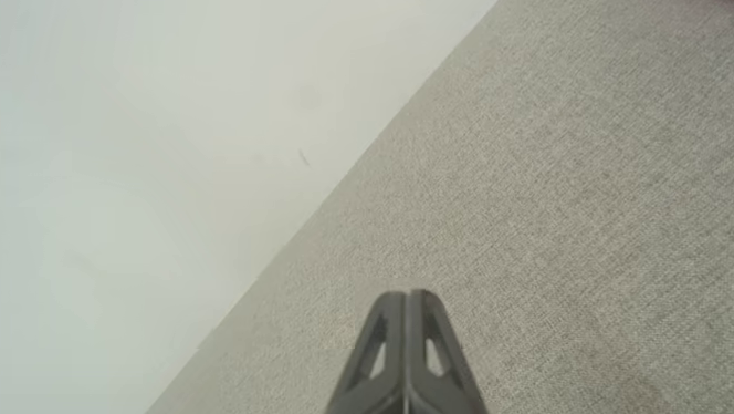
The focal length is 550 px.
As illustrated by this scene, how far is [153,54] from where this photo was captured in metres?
0.60

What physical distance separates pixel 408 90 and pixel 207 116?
0.725 feet

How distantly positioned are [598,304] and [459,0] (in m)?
0.48

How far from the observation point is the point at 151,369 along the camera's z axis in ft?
2.51

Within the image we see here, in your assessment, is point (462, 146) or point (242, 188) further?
point (242, 188)

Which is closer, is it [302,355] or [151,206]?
[302,355]

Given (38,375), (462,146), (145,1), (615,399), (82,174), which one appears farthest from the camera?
(38,375)

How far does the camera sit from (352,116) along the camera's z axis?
0.64 metres

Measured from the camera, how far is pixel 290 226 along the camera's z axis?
0.69 m

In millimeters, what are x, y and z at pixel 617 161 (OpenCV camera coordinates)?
(96, -18, 202)

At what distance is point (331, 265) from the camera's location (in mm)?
362

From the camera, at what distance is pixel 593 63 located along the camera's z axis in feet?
0.82

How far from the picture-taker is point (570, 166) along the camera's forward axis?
22.1 centimetres

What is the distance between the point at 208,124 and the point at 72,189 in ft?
0.58

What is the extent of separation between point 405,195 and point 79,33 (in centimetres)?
42.8

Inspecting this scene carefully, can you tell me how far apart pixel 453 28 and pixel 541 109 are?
0.36 meters

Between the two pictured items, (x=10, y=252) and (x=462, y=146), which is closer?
(x=462, y=146)

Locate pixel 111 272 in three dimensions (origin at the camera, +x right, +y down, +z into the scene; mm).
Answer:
(-315, 83, 698)

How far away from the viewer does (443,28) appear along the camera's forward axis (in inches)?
23.63

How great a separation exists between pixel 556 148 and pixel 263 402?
22.4 cm

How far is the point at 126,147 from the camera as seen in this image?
25.02 inches

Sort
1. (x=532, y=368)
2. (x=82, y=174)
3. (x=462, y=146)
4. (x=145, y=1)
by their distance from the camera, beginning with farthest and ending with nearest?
1. (x=82, y=174)
2. (x=145, y=1)
3. (x=462, y=146)
4. (x=532, y=368)

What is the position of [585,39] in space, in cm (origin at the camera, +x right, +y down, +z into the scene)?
(10.7, -8.2, 26.8)
